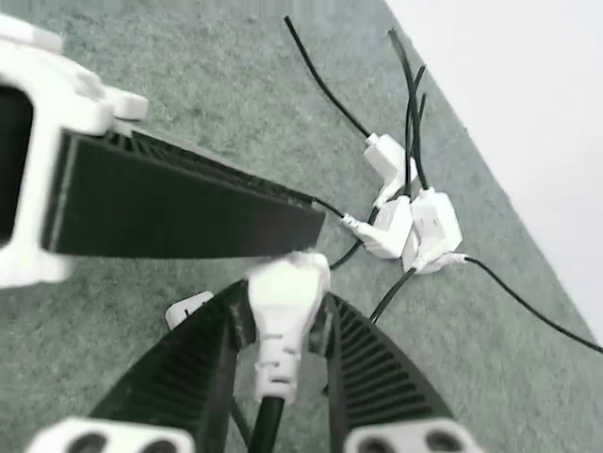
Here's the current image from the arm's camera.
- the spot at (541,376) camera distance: 42.3 cm
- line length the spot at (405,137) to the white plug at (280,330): 35.2 cm
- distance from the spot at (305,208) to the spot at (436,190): 34.1 cm
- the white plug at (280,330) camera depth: 12.1 cm
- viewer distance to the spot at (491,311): 42.2 cm
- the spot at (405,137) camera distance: 43.4 cm
